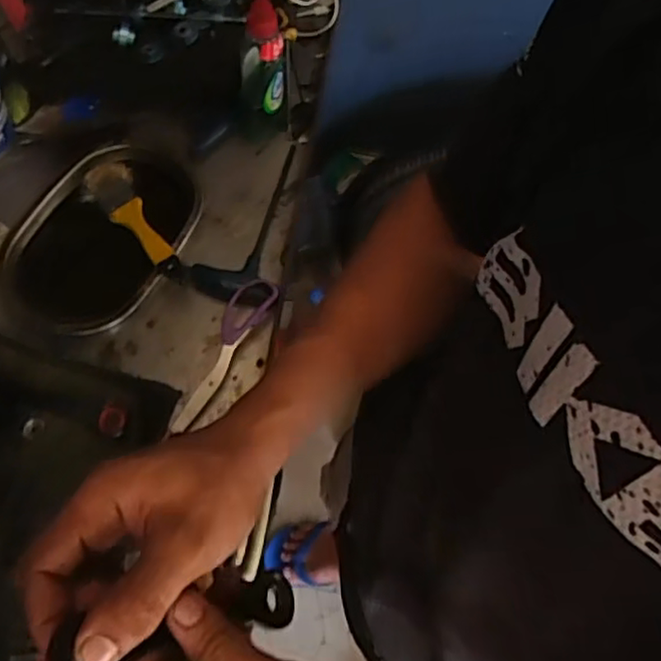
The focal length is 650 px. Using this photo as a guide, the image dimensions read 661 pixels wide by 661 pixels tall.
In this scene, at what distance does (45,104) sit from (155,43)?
5.60 inches

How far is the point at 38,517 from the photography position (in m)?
0.521

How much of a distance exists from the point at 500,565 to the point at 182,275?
38.1 centimetres

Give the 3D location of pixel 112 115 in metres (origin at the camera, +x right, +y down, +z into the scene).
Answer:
(-0.246, -0.244, 0.676)

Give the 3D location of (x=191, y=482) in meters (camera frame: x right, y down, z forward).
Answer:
(-0.069, 0.069, 0.322)

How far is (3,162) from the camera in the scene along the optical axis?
2.140ft

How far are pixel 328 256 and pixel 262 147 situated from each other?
0.647 metres

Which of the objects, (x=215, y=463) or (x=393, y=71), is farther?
(x=393, y=71)

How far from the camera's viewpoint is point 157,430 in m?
0.573

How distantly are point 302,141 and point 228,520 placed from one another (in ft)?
1.584

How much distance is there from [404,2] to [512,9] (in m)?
0.192

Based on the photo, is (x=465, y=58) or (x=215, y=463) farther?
(x=465, y=58)

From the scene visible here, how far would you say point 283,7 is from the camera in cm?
75.0

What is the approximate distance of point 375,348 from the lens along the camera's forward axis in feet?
1.317

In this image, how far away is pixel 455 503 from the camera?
368 millimetres

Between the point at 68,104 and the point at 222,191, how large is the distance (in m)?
0.203

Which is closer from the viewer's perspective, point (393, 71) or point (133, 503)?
point (133, 503)

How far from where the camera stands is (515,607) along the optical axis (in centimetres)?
34.7

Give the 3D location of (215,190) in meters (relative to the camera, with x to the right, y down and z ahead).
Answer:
(-0.125, -0.155, 0.674)

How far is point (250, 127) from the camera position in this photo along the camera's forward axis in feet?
2.253

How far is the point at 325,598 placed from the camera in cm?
134.7
